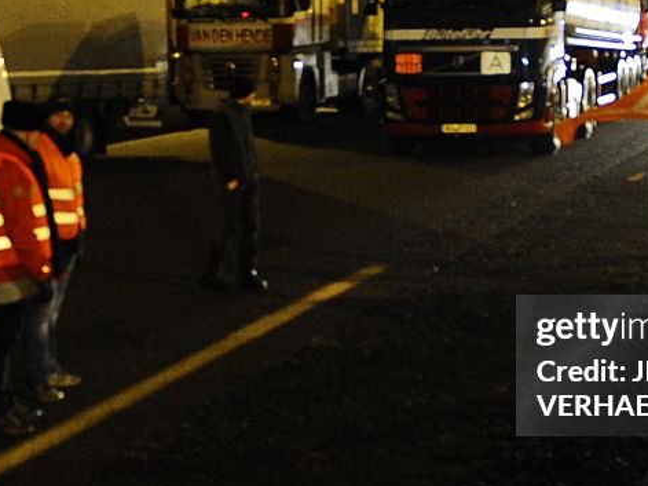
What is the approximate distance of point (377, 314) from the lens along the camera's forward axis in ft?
33.7

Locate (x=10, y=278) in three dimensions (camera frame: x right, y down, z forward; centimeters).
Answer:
(-149, 17, 727)

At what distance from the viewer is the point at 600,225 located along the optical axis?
1423 centimetres

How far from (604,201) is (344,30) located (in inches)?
545

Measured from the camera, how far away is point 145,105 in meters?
23.0

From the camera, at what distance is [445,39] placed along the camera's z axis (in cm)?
2104

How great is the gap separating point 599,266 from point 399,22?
999 cm

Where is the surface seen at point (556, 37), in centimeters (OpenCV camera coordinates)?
(334, -295, 2161)

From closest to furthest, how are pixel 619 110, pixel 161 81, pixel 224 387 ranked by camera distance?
pixel 224 387
pixel 161 81
pixel 619 110

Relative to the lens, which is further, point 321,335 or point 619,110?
point 619,110

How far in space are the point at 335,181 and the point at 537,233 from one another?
5137 mm

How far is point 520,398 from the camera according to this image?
8.02m

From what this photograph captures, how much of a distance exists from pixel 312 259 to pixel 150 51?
36.9 feet

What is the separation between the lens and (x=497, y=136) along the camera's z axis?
20956 millimetres

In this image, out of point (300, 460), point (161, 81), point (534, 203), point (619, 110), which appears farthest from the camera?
point (619, 110)

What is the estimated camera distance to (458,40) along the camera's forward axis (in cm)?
2098

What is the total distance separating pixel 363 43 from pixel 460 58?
30.9 feet

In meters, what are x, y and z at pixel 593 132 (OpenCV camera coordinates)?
(4.42, -1.80, 24.67)

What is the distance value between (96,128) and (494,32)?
5.75 meters

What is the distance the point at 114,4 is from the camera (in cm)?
2220

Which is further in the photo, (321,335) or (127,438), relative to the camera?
(321,335)

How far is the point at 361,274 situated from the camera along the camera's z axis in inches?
465
